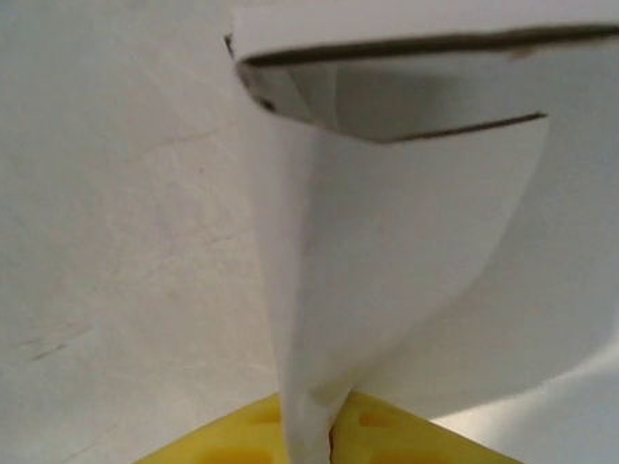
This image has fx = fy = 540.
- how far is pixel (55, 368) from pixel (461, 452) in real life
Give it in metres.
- About 0.114 m.
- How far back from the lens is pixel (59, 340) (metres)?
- About 0.145 m.
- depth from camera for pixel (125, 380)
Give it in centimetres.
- About 14.7 cm.
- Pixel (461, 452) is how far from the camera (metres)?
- About 0.070 m.
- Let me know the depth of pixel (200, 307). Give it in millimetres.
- About 154 mm.
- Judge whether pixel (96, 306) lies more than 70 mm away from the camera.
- Yes.
